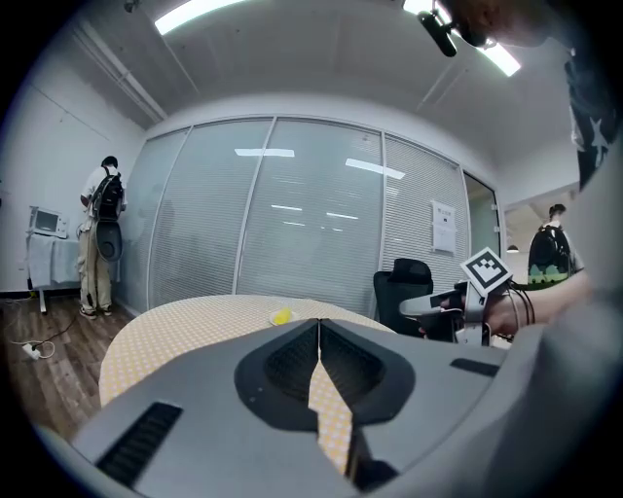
**Question:** how far is the spot at pixel (222,138) from the spot at pixel (262,180) in real life
Use m.
**Answer:** 0.753 m

**Question:** Which of the two, the spot at pixel (401,265) or the spot at pixel (198,168), is further from the camera?
**Answer:** The spot at pixel (198,168)

**Question:** Distance of the spot at pixel (198,168) relative to the spot at pixel (404,190), in m?
**Answer:** 1.967 m

**Question:** What distance separates the spot at pixel (196,218) from the camera, in m?
**Answer:** 1.075 m

